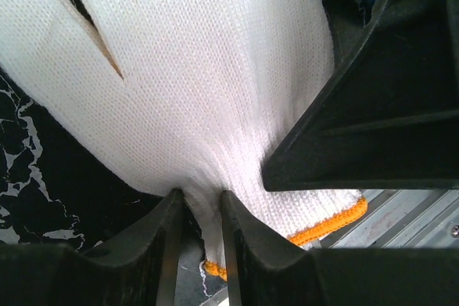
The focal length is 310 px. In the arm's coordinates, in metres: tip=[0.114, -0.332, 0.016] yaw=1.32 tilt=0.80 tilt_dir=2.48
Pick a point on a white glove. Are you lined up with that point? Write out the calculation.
White glove: pixel (202, 63)
Going straight down, the gripper lands at: (201, 196)
Gap right in the picture ~ -0.003 m
Gap up in the picture ~ 0.061 m
Picture right, in the arm's axes = (cos(yaw), sin(yaw)) = (cos(1.32), sin(1.32)) = (0.248, 0.969)
Picture up, in the arm's axes = (-sin(yaw), cos(yaw)) = (-0.969, 0.248)
Move = gap right * picture right + gap up * picture up = -0.003 * (0.248, 0.969) + 0.061 * (-0.969, 0.248) = (-0.060, 0.012) m
Target = tip + move = (0.114, -0.332) + (-0.060, 0.012) = (0.054, -0.320) m
Distance to move = sqrt((-0.060)**2 + 0.012**2) = 0.061 m
Lined up (within 0.02 m)? 0.061 >= 0.02, so no
